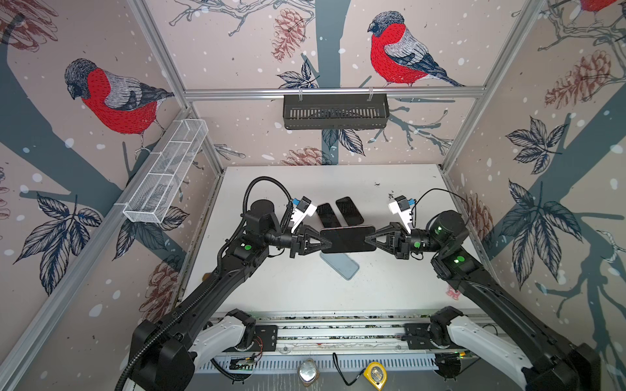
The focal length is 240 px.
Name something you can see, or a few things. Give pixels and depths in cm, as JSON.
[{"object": "yellow tape measure", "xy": [375, 373], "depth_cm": 67.1}, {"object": "white mesh tray", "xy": [153, 197], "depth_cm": 72.6}, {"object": "black wire basket", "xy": [339, 111], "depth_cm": 107.9}, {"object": "black cable", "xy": [335, 361], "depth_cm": 70.7}, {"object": "silver round object", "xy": [308, 370], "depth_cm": 60.3}]
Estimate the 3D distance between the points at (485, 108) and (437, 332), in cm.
87.0
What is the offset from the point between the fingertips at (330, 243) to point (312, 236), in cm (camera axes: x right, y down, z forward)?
-4.8, -2.4, -2.1
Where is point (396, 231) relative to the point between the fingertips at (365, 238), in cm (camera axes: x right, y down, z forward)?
7.1, -2.4, -2.9
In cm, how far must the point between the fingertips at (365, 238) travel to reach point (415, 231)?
12.9
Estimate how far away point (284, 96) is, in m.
0.92
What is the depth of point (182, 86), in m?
0.92
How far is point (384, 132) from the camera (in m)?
1.13
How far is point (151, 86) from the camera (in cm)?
80.0
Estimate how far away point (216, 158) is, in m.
1.22
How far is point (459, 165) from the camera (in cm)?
118.1
